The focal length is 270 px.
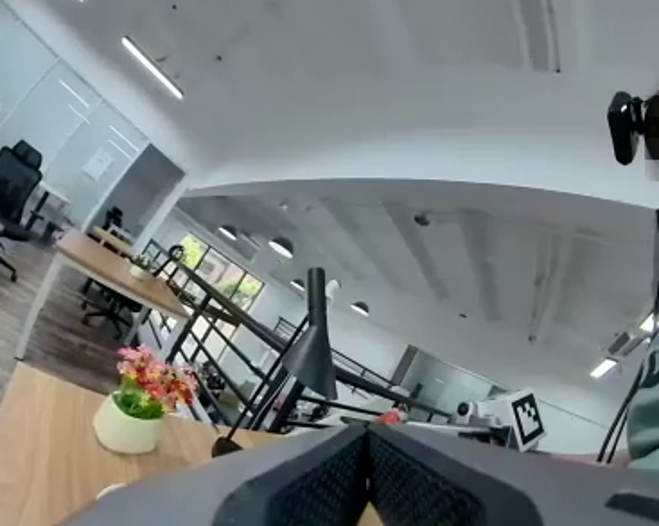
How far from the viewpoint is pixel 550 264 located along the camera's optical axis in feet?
9.280

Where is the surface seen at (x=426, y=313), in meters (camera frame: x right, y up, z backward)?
(2.484, -1.285, -6.581)

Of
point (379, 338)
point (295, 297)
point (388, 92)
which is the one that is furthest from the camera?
point (295, 297)

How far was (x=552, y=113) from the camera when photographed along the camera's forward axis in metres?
1.237

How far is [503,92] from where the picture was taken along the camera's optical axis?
1586 mm

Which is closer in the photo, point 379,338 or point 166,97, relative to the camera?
point 166,97

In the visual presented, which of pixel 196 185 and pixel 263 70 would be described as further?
pixel 196 185

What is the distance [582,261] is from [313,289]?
11.756 feet

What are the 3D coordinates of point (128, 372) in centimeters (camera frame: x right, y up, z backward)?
(-34.5, -17.7, -38.9)

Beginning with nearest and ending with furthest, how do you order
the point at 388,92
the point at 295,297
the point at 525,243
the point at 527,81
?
the point at 527,81, the point at 388,92, the point at 525,243, the point at 295,297

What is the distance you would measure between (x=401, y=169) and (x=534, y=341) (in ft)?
17.768

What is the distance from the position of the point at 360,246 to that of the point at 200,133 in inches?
162.72

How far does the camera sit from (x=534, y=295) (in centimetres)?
361.8

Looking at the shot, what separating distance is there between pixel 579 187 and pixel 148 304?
249.1cm

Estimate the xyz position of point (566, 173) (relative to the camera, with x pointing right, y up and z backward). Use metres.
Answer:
(1.077, 0.445, -0.959)

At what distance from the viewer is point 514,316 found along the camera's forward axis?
15.374 ft

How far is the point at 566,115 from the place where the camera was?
116.6 cm

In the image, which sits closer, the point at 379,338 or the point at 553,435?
the point at 553,435

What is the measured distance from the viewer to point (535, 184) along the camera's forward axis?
3.333ft

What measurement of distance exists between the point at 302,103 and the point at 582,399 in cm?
746.7

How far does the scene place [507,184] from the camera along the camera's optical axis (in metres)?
1.103

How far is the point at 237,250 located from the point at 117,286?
6.156 meters

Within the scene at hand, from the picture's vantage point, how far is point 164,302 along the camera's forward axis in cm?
178.3
